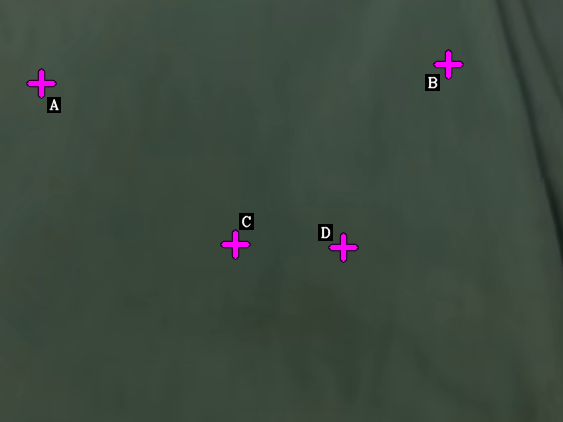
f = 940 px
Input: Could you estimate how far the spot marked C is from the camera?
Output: 0.268 m
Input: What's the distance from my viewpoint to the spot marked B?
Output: 0.261 m
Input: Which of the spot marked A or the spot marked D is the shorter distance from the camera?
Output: the spot marked D
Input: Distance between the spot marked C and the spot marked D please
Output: 0.033 m
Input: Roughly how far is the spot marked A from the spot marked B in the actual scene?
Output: 0.138 m
